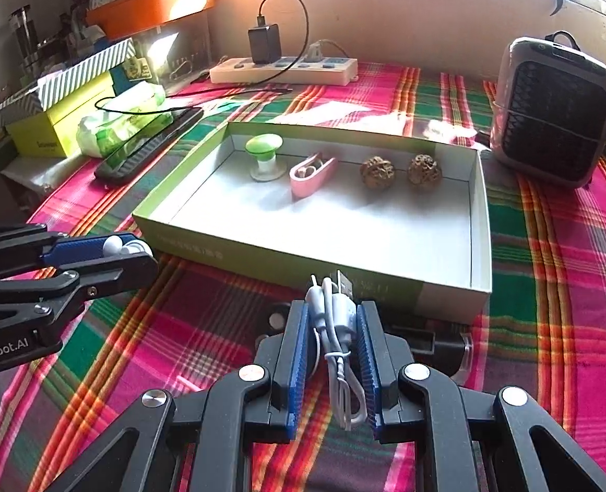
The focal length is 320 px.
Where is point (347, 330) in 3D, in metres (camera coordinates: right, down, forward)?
(0.016, 0.031, 0.114)

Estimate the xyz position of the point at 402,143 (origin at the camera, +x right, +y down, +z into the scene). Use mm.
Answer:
(83, -87, 253)

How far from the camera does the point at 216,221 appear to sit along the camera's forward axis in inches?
9.97

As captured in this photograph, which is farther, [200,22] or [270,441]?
[200,22]

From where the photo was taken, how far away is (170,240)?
215mm

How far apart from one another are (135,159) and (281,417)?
1.217 feet

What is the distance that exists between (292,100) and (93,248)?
1.080 ft

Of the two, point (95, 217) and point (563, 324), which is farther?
point (95, 217)

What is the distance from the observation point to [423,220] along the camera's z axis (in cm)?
22.9

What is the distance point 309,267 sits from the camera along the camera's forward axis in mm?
176

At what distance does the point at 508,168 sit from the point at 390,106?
175 mm

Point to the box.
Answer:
(480, 246)

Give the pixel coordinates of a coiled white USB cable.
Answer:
[334, 329]

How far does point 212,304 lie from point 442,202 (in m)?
0.190

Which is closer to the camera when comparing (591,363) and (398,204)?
(591,363)

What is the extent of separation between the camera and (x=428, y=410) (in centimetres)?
6.4

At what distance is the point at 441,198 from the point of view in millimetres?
243

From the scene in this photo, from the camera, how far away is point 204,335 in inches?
7.41

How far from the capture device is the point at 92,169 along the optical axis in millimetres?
359
